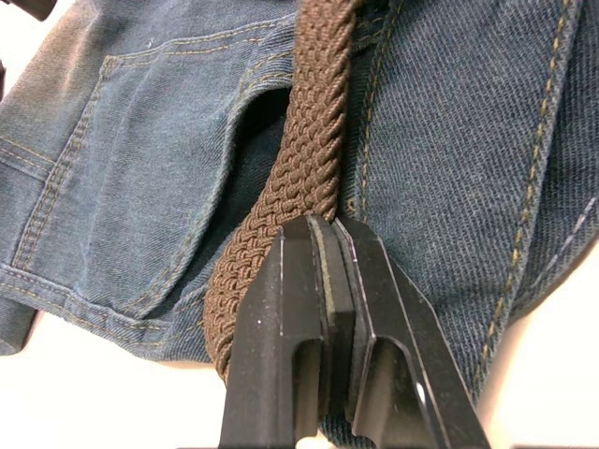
[request] How far is it from the brown weave located at 314,123 over to pixel 274,121? In centimetres, please.
[reply] 2.5 cm.
[request] Find the depth of pixel 89,376. In centimetres, please.
[reply] 15.4 cm.
[request] Depth estimate for pixel 193,222, please. In centimetres, please.
[reply] 13.5 cm.
[request] depth of the brown weave located at 314,123
In centimetres, please.
[reply] 9.7 cm.
